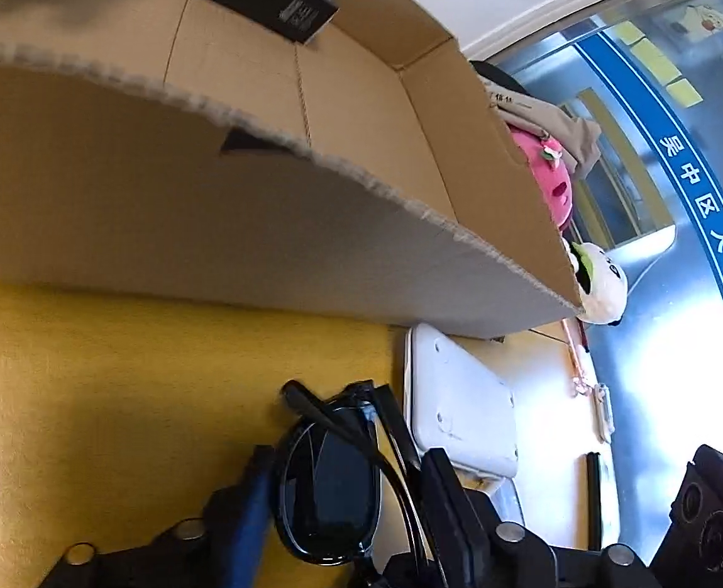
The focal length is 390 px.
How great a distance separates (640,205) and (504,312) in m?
0.762

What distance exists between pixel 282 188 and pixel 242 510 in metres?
0.070

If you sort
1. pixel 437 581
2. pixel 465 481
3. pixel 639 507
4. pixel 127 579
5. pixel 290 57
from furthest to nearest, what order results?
pixel 639 507 > pixel 290 57 > pixel 465 481 > pixel 437 581 > pixel 127 579

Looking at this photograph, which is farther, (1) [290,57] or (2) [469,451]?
(1) [290,57]

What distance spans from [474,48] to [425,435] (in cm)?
105.9

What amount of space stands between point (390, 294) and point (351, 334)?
4.3 cm

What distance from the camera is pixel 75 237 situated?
63 millimetres

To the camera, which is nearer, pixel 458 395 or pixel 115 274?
pixel 115 274

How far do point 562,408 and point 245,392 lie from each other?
40.7 centimetres

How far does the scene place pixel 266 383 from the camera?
0.131m

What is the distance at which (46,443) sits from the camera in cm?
7.0

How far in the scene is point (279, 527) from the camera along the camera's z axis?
9.8 cm

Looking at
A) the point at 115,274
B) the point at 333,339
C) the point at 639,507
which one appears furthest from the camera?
the point at 639,507

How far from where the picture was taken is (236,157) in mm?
53

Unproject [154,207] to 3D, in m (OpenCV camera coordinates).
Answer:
(-0.036, -0.017, 0.061)

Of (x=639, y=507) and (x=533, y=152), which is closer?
(x=533, y=152)

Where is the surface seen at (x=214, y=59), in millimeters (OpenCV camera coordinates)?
(-78, -134, 176)

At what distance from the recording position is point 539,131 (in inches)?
21.69

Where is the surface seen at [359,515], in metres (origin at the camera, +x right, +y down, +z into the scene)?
(0.000, 0.073, 0.114)

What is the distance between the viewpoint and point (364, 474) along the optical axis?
0.399ft

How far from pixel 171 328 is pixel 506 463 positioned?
7.33 inches

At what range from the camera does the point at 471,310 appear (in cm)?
17.7

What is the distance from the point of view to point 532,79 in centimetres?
88.1
